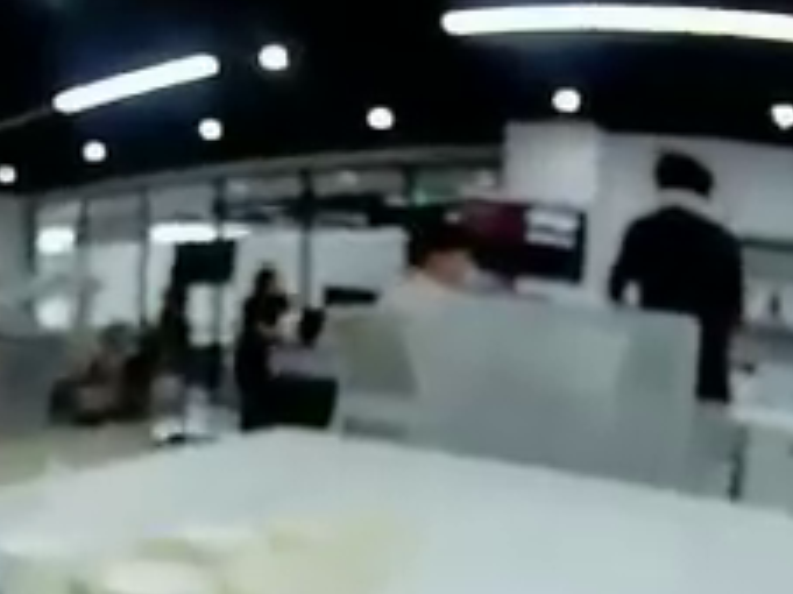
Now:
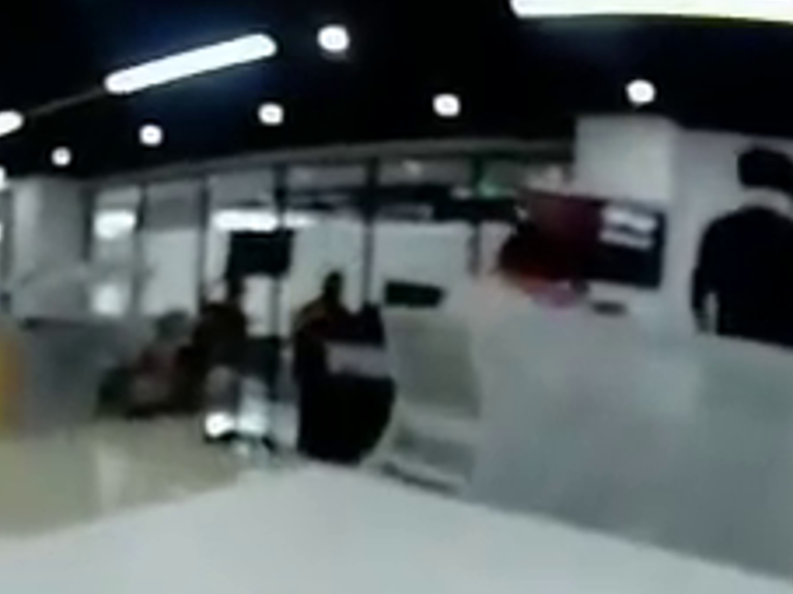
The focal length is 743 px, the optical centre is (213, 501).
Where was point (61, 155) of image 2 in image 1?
[5, 173]
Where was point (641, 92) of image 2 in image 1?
[567, 100]
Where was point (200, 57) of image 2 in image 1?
[147, 76]
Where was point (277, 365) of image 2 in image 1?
[219, 372]
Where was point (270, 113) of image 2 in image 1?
[209, 129]
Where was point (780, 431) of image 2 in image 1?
[664, 378]
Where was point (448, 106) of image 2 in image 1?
[382, 119]
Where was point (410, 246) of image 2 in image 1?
[346, 252]
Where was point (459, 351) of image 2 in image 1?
[396, 341]
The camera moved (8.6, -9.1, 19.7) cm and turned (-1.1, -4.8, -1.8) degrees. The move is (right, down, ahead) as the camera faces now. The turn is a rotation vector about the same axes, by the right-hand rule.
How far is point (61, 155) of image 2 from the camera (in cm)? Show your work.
In image 1: (5, 173)
Lens distortion: too large to triangulate
Depth ≈ 509.9 cm
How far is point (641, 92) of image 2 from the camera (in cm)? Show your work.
In image 1: (567, 100)
Lens distortion: too large to triangulate
Depth ≈ 348.4 cm
